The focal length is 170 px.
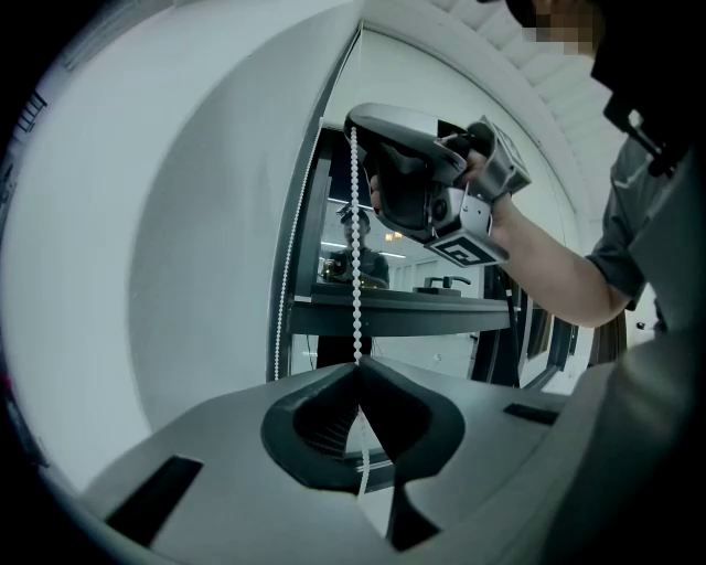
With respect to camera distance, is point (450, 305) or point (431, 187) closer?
point (431, 187)

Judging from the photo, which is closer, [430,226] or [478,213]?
[478,213]

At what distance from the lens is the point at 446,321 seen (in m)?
0.413

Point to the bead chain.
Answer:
(356, 275)

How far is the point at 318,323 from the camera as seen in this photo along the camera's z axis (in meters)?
0.319

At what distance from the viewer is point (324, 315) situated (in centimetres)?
32.2

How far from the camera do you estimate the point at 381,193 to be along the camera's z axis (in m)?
0.147

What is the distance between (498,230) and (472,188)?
52 millimetres

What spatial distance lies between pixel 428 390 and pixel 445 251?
0.134 m

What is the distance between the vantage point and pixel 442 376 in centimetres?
7.1

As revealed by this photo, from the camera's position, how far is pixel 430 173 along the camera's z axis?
0.138 metres

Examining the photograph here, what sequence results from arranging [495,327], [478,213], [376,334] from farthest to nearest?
[495,327] > [376,334] > [478,213]

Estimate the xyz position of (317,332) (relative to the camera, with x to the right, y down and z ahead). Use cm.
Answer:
(-7.2, 10.2, 32.0)

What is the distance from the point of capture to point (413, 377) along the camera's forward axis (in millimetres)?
74

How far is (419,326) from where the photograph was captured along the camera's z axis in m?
0.387

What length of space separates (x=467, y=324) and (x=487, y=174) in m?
0.471

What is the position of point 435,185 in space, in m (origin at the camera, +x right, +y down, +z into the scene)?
(0.083, -0.098, 0.146)

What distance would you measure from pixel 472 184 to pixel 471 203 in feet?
0.057
